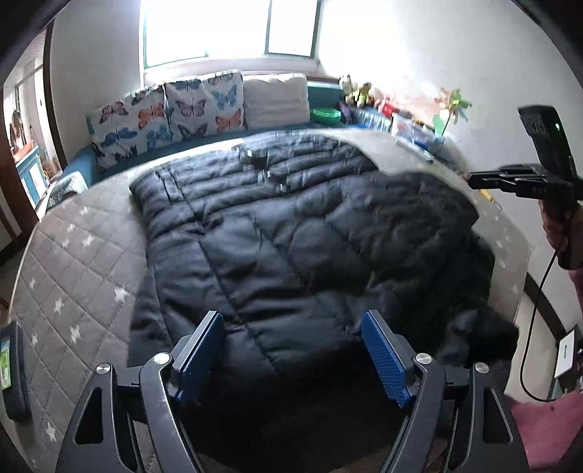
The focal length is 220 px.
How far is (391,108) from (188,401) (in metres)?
2.198

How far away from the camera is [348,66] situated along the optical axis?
1806 millimetres

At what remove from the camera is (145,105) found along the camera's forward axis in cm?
103.5

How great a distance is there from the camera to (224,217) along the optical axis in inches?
9.46

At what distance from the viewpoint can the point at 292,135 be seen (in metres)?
0.474

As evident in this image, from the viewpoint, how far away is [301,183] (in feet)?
1.051

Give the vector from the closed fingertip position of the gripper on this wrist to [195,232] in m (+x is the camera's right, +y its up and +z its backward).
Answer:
(-0.101, 0.056, -0.091)

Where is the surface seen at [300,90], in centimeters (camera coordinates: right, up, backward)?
(6.8, 138.1, -153.5)

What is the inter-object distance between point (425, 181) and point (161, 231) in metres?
0.368

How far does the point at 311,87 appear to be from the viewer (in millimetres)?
1654

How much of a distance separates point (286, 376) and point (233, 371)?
0.108 ft

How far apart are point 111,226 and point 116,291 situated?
146 millimetres

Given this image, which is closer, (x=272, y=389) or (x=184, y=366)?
(x=184, y=366)

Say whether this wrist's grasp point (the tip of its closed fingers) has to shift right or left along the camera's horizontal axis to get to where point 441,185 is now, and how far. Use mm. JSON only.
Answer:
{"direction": "right", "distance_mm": 235}

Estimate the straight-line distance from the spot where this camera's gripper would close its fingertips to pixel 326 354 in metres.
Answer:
0.037

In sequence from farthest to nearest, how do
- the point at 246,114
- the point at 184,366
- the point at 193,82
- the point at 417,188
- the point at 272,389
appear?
the point at 246,114
the point at 193,82
the point at 417,188
the point at 272,389
the point at 184,366

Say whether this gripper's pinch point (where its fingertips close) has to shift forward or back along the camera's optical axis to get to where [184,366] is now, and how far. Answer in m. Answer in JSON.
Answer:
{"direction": "back", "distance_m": 0.061}

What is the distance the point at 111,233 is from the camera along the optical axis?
273mm

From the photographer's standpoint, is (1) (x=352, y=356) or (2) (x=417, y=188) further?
(2) (x=417, y=188)

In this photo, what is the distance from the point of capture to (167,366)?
0.066 m

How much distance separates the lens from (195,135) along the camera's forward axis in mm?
1355

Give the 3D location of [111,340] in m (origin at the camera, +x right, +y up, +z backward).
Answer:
(-0.192, -0.093, -0.167)

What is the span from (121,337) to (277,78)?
1980mm

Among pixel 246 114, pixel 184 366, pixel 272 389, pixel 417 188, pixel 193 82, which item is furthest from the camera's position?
pixel 246 114

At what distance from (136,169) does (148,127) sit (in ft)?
3.776

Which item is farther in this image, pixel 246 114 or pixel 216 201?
pixel 246 114

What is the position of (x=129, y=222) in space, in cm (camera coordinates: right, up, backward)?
(-26.4, 4.9, -29.3)
